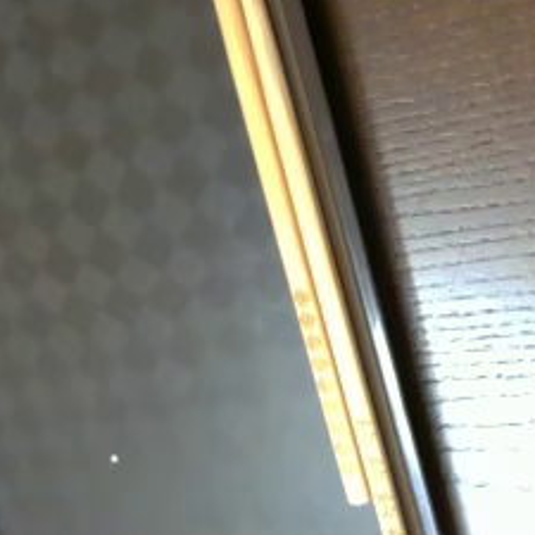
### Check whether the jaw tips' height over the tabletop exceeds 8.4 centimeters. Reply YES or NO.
YES

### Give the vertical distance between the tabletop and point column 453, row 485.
It's 0.0 centimeters up.

